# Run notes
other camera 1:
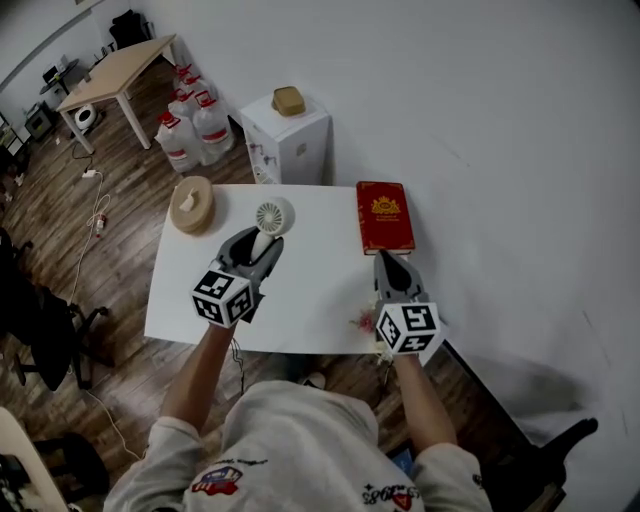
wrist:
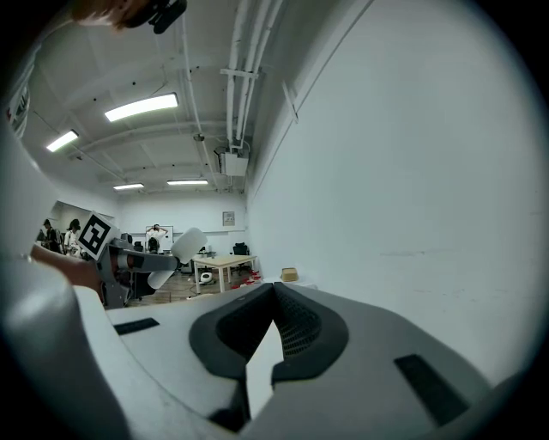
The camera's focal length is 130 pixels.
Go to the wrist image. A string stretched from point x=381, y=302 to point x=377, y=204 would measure 379 millimetres.
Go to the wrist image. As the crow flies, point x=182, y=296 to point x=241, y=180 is 3999 millimetres.
